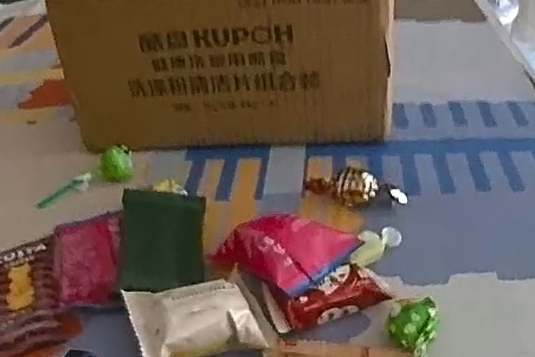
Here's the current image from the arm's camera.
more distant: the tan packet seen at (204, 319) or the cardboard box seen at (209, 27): the cardboard box
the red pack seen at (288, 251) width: 5.4 centimeters
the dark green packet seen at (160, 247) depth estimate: 29.2 centimeters
